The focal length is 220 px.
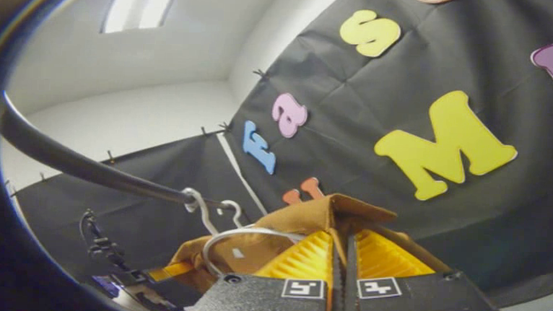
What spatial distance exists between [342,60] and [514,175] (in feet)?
2.333

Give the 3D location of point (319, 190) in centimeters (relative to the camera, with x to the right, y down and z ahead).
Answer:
(18.8, 17.6, 95.7)

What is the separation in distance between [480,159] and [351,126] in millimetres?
454

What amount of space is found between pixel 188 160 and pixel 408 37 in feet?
4.309

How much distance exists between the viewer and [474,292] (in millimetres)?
34

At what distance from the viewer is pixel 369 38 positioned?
1.861 ft

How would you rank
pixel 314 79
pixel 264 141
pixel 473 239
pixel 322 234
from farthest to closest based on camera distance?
1. pixel 264 141
2. pixel 314 79
3. pixel 473 239
4. pixel 322 234

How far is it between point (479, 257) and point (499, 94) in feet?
2.183

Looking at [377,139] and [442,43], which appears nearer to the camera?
[442,43]

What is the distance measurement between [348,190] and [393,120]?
1.203ft

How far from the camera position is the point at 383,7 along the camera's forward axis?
48.5cm

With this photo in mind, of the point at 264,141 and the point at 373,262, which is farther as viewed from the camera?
the point at 264,141

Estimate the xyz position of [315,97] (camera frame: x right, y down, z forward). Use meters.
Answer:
(0.143, -0.258, 0.816)

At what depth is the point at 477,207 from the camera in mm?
434

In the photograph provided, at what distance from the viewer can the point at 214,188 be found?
4.027ft

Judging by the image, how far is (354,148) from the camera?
0.739 m

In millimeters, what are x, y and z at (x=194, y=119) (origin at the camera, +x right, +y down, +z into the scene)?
(-780, -364, 1867)

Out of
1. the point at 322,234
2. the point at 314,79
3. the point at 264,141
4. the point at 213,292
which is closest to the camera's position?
the point at 213,292

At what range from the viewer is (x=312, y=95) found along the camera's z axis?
82.9 cm

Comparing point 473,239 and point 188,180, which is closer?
point 473,239

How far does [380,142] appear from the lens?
2.139 ft

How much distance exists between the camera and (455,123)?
1.413 feet

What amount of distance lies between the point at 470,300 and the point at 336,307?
5.0 cm
